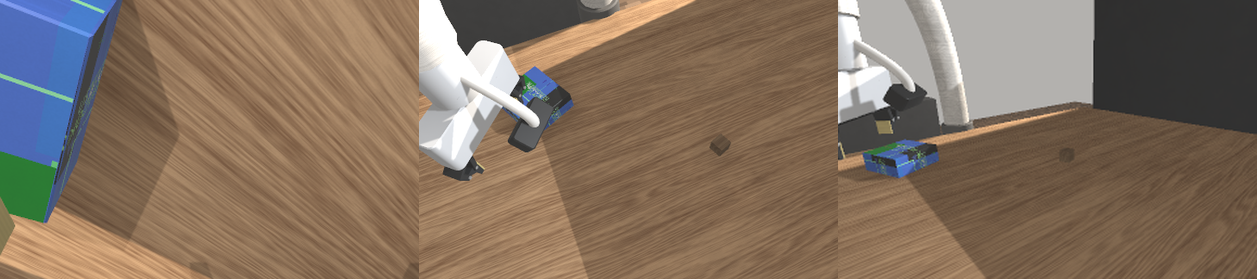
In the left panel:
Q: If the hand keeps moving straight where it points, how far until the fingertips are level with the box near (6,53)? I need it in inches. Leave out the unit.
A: 1.7
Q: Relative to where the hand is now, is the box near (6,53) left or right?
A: left
